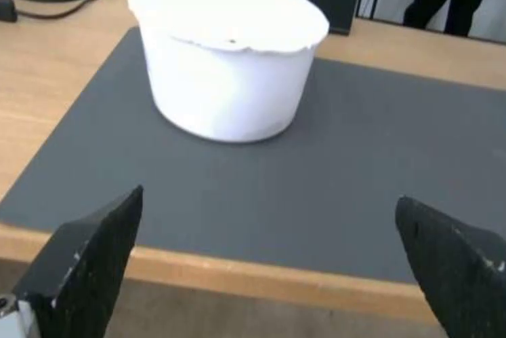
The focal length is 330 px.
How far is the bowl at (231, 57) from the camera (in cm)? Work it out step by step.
Actual span ≈ 18.4 cm
Edges: (137, 20), (304, 87)
Span in the image = sqrt((304 - 137)^2 + (87 - 20)^2) = 180 px
Distance from the camera = focal length * actual span / span in the image = 330 * 18.4 / 180 = 33.7 cm
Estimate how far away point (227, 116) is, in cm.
34.6
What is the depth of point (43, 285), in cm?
8.0
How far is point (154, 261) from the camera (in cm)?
26.3
